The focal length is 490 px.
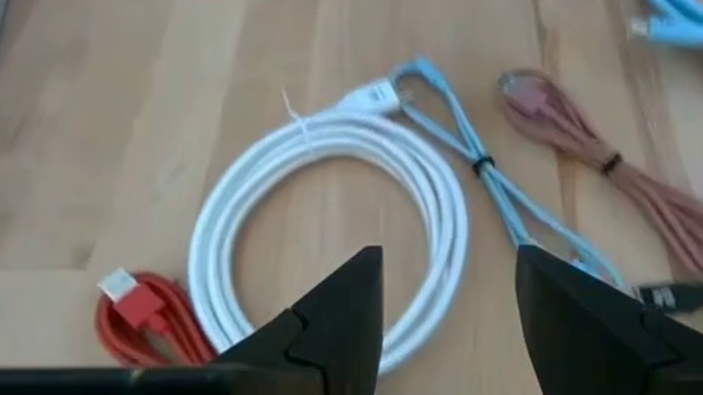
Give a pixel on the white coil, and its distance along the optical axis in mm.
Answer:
(338,226), 248 mm

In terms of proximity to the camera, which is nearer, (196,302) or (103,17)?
(196,302)

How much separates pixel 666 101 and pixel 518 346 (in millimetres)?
169

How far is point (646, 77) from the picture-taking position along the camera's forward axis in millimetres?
271

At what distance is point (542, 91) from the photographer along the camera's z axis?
10.31 inches

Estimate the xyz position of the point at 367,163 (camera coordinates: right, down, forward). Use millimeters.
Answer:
(9, -18, 262)

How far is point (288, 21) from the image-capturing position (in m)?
0.314

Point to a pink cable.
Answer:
(640, 187)

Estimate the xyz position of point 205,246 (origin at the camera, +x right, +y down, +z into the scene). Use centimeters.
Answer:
(-6.6, 2.2, 23.3)

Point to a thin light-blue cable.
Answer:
(497, 187)

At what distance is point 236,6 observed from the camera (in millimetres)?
324

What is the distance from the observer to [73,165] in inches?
11.03

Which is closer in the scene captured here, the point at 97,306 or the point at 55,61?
the point at 97,306

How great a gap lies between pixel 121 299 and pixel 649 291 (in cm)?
23.3

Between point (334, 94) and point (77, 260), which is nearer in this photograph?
point (77, 260)

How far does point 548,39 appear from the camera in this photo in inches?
11.40

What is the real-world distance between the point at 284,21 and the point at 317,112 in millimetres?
77

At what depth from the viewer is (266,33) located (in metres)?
0.311

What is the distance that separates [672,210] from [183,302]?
237 mm

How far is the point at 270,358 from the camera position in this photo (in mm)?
62
